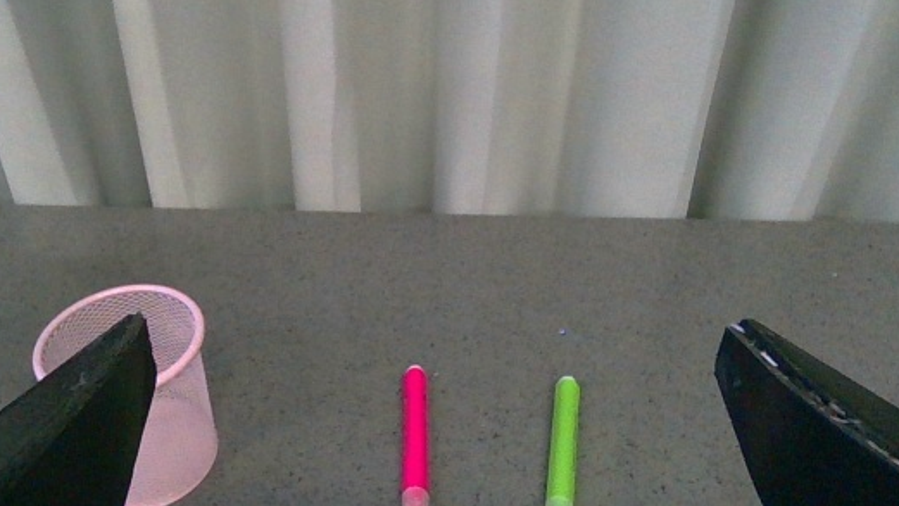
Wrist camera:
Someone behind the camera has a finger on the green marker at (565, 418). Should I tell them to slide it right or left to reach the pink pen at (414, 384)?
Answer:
Left.
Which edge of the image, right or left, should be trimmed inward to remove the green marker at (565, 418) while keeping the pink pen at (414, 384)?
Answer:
Right.
